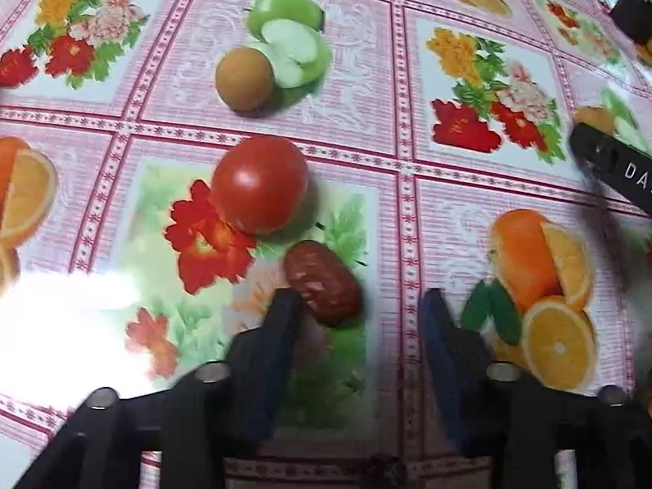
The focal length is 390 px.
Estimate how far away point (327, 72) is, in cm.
17.9
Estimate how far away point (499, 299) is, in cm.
14.8
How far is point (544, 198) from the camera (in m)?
0.180
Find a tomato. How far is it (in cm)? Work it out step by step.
Pixel: (259, 180)
Endpoints: (237, 228), (282, 137)
Size in pixels = √((282 − 237)² + (228 − 137)²) = 102 px
True size ≈ 3.3 cm
Depth = focal length × true size / size in pixels = 390 × 3.3 / 102 = 12.6 cm
